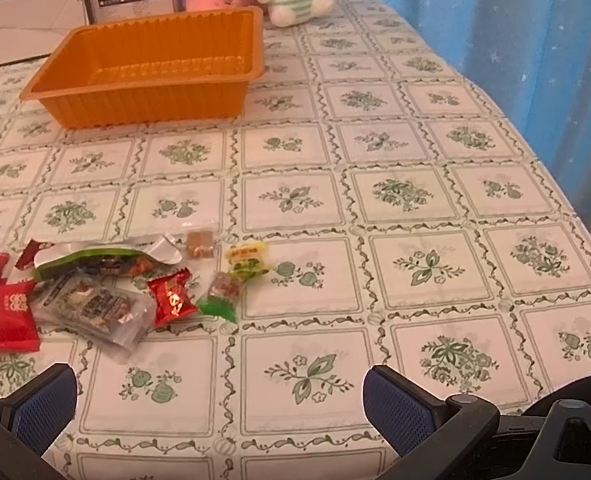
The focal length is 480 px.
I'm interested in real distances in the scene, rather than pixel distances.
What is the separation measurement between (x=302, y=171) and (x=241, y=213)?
8.0 cm

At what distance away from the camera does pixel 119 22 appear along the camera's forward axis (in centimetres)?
61.7

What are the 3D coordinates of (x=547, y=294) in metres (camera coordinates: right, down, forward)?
(0.200, 0.040, 0.351)

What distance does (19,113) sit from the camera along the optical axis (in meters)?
0.58

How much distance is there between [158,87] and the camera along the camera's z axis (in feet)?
1.59

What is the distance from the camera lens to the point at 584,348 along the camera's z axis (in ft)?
1.03

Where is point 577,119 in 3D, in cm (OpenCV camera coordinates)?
(73.2, -30.5, 108.6)

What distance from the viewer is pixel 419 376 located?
30.6 centimetres

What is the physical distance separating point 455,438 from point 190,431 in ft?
0.77

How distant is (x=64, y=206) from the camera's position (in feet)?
1.43

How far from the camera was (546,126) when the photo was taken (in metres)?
1.10

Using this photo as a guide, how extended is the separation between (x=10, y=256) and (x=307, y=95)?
380 millimetres

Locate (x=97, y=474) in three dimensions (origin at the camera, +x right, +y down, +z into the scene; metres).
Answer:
(-0.117, 0.145, 0.260)

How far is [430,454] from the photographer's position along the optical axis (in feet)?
0.24

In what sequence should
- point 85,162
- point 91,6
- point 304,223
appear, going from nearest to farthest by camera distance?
point 304,223
point 85,162
point 91,6

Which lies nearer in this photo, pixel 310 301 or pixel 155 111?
pixel 310 301

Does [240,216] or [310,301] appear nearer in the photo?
[310,301]

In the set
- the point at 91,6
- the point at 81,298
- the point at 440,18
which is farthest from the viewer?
the point at 440,18

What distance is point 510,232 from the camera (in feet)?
1.32

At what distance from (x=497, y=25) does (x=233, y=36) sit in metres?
0.63

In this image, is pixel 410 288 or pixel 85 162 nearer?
pixel 410 288

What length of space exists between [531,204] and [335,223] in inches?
7.62

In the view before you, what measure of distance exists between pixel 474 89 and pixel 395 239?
32.1 cm
